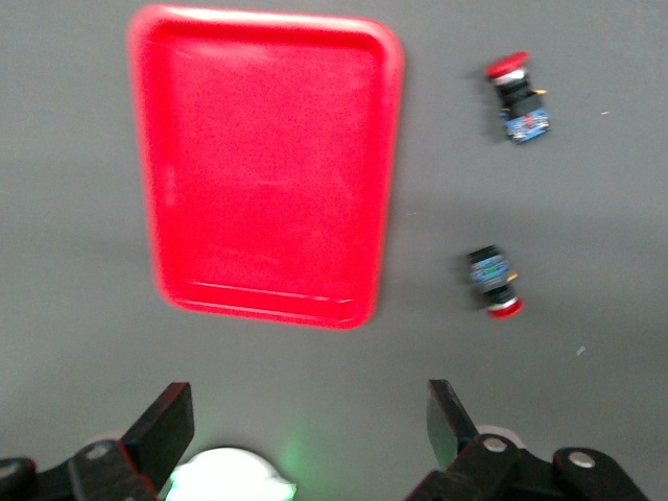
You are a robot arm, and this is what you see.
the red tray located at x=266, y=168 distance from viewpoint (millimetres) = 449
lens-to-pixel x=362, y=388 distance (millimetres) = 550
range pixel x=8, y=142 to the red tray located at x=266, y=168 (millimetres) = 311
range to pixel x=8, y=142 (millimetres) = 472
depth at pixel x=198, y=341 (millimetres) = 552
